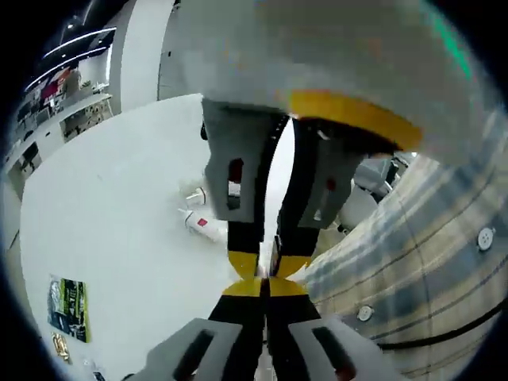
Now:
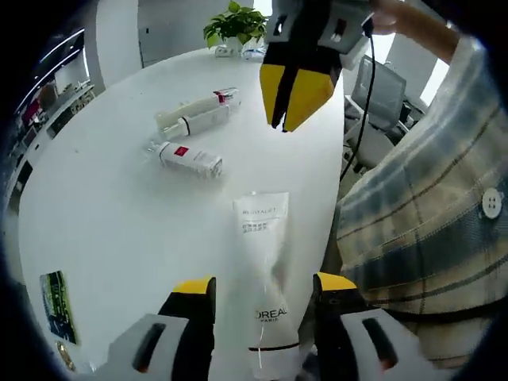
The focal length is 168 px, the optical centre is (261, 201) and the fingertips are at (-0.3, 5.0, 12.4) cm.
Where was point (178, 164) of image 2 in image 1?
[200, 232]
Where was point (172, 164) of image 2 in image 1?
[194, 230]
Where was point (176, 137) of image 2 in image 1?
[195, 204]
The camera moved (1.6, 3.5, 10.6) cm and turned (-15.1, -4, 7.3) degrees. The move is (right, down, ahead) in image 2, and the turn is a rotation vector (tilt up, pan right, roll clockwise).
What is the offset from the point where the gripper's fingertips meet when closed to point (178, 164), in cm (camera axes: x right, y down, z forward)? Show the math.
Same point in image 1: (200, 232)
Lens distortion: too large to triangulate
Depth: about 18.5 cm
Right of the camera: about -10.2 cm
Down from the camera: about -4.5 cm
Offset = (right, down, depth) - fingertips = (-10.2, -4.5, 18.5) - (-0.3, 5.0, 12.4) = (-9.9, -9.5, 6.1) cm
Between the fingers? no
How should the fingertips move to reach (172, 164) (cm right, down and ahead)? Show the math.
Same point in image 1: (194, 230)
Lens distortion: too large to triangulate
Depth: about 18.9 cm
Right of the camera: about -11.4 cm
Down from the camera: about -4.7 cm
Offset = (right, down, depth) - fingertips = (-11.4, -4.7, 18.9) - (-0.3, 5.0, 12.4) = (-11.1, -9.7, 6.5) cm
Between the fingers? no
